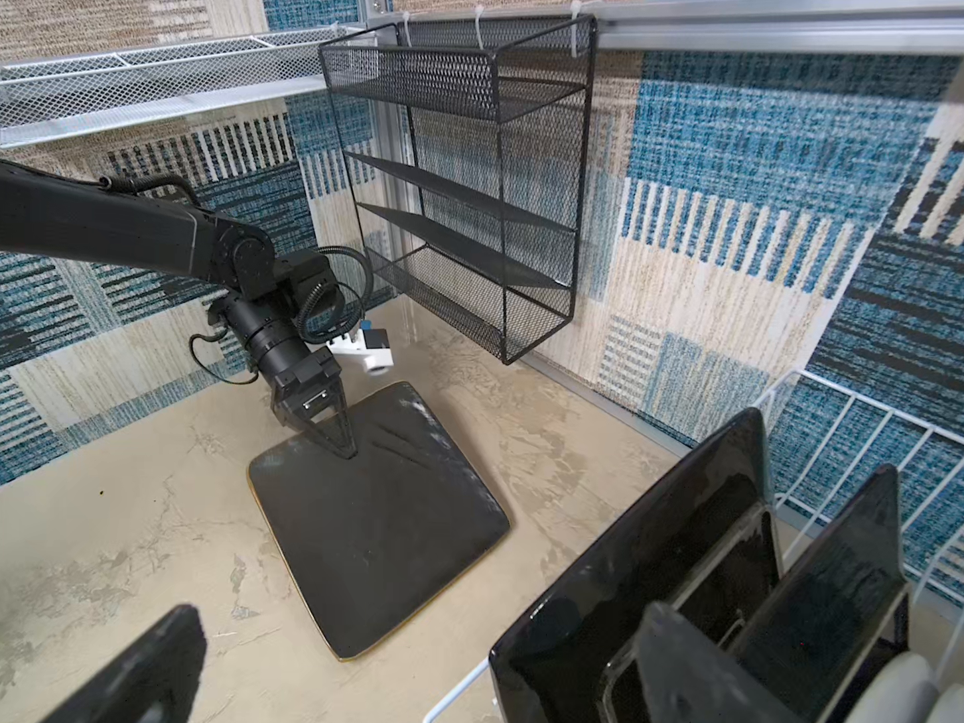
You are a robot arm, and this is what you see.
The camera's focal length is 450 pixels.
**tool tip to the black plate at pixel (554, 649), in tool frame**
5.6 cm to the right, 9.3 cm down and 6.1 cm forward

